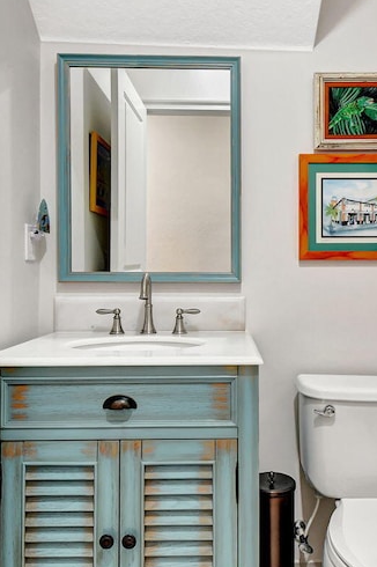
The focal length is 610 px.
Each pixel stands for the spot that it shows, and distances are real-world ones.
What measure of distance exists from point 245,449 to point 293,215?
0.90 meters

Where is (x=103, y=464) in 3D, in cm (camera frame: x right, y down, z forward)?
(-20, 42, 147)

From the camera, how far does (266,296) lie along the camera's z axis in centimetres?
207

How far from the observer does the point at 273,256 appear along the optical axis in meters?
2.07

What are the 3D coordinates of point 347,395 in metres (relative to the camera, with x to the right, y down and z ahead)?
(0.48, 0.33, 1.80)

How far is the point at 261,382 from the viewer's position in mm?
2079

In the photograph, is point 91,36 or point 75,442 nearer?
point 75,442

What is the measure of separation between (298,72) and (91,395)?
4.22 ft

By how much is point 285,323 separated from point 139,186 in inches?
26.7

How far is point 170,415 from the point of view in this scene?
57.8 inches

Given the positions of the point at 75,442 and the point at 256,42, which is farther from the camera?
the point at 256,42

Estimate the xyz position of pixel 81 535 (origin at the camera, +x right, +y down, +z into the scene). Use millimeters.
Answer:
(-246, 585, 1479)

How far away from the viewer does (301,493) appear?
2.08 metres

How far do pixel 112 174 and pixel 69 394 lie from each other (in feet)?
2.75

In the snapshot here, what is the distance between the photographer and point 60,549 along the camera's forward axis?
149cm

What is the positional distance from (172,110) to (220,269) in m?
0.56

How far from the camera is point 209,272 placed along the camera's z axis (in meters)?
2.06

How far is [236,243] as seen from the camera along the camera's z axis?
6.70 feet

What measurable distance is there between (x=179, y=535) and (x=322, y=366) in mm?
826

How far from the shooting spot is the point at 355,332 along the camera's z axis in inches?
81.1
